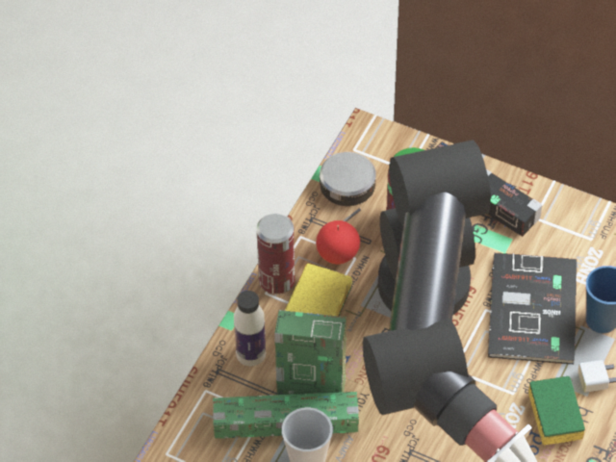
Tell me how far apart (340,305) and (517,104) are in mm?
556

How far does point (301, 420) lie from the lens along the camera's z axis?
8.622 feet

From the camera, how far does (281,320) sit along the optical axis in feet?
8.531

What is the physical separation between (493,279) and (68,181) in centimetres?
126.7

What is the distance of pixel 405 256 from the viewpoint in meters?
2.511

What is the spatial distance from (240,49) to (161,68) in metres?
0.171

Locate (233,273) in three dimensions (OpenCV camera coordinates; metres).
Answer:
(-0.143, 0.082, 3.699)

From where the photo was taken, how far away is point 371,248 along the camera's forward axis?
287.4 centimetres

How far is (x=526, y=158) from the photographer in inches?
127.32

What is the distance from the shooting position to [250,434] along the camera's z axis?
267.6cm

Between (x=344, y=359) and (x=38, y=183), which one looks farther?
(x=38, y=183)

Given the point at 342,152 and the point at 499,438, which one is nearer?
the point at 499,438

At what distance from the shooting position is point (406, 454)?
266.3 centimetres

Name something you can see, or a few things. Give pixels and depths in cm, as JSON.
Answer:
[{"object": "cup", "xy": [307, 435], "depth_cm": 265.4}, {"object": "box", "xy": [310, 352], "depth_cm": 261.5}]

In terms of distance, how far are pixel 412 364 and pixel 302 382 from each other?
0.998 ft

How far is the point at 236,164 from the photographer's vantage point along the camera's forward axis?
3.860 metres

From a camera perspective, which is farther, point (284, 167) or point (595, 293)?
point (284, 167)

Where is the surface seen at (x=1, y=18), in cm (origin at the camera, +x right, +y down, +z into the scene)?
(-65.0, -45.0, 410.0)
